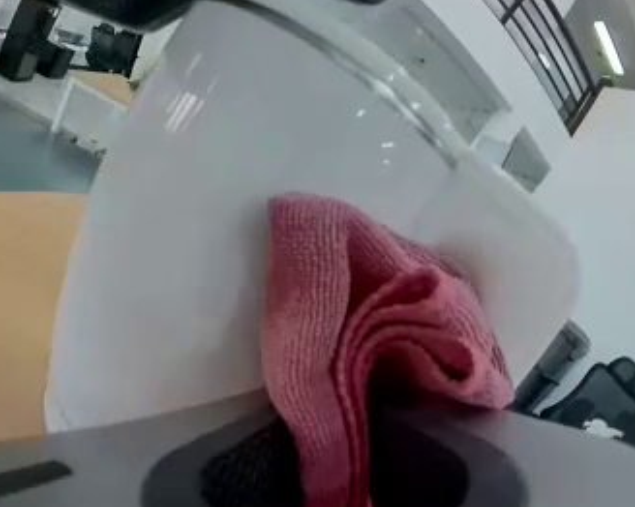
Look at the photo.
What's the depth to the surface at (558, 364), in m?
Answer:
1.506 meters
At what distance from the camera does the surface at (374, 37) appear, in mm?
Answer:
3180 millimeters
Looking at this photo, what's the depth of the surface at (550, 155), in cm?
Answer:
262.1 centimeters
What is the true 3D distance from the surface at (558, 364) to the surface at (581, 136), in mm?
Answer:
2651 millimeters
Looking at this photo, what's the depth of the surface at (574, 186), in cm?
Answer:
236.0 centimeters
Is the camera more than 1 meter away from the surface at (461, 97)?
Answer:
Yes
